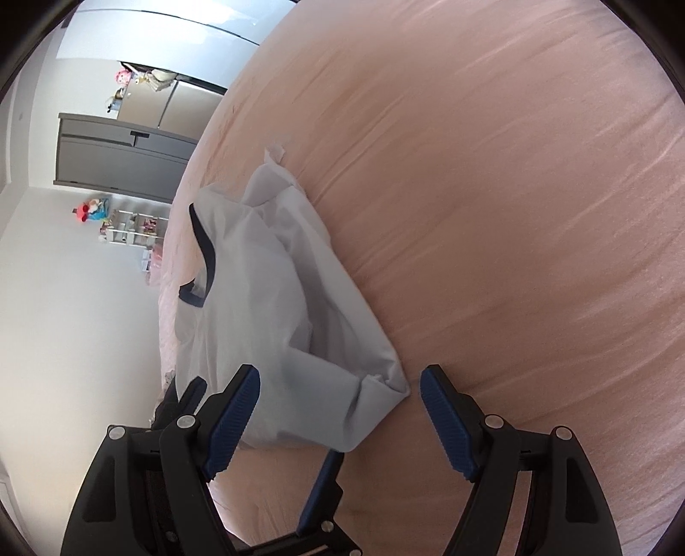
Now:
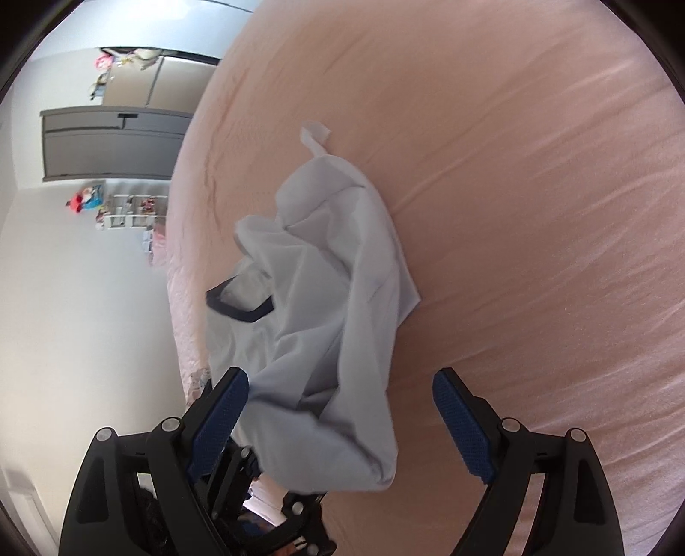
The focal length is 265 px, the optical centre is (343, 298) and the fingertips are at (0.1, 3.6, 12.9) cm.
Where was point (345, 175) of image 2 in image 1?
[282, 179]
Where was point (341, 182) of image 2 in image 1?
[280, 186]
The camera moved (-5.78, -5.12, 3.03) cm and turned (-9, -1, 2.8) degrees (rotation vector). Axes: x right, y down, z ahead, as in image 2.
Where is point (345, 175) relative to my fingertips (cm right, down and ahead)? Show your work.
Same point in image 1: (282, 179)
Lens distortion: too large to triangulate
Estimated depth ≈ 16.6 cm
Right of the camera ≈ 0.2 cm
Down from the camera ≈ -8.3 cm
From the fingertips = (right, down, depth) − fingertips = (0.2, -8.3, 16.6) − (0.1, 3.6, 12.9) = (0.1, -11.9, 3.7) cm
Between the fingers? no
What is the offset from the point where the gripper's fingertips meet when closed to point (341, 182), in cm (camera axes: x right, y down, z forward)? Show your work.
Same point in image 1: (280, 186)
Lens distortion: too large to triangulate
Estimated depth ≈ 16.9 cm
Right of the camera ≈ -0.1 cm
Down from the camera ≈ -7.9 cm
From the fingertips = (right, down, depth) − fingertips = (-0.1, -7.9, 16.9) − (0.1, 3.6, 12.9) = (-0.2, -11.5, 4.0) cm
Between the fingers? no
